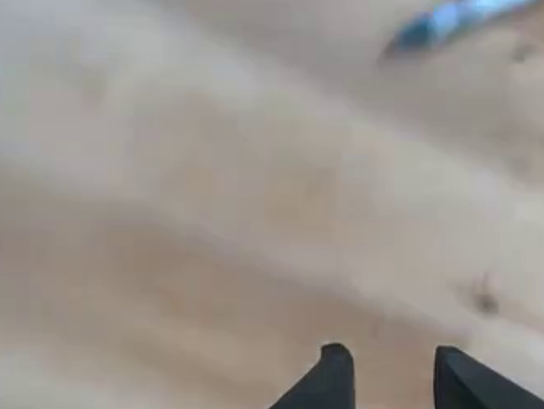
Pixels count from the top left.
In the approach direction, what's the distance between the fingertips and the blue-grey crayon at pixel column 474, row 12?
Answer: That'd be 9.0 cm.
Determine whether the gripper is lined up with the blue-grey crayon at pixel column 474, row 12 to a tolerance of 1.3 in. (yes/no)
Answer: no
